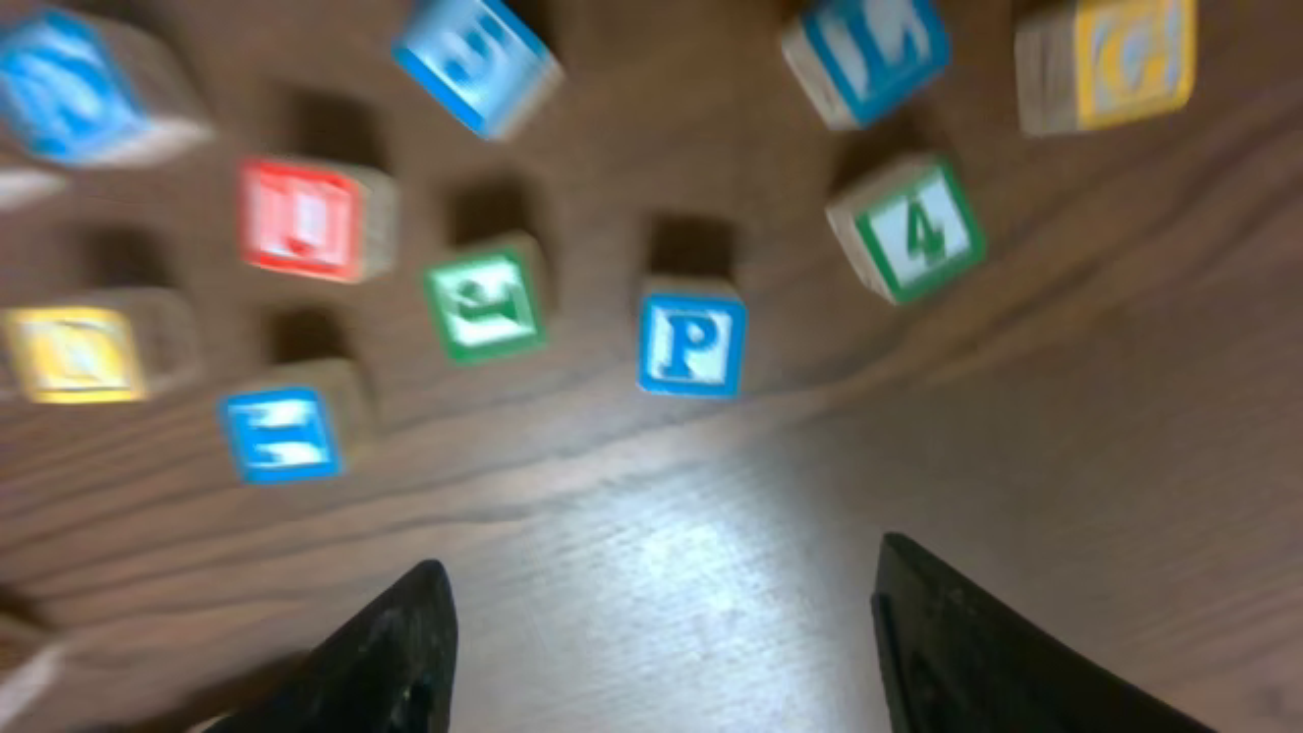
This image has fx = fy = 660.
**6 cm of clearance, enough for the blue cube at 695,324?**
Yes

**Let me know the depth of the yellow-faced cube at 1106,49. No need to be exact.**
17 cm

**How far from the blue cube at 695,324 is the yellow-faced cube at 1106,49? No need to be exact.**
13 cm

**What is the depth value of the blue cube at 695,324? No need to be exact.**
19 cm

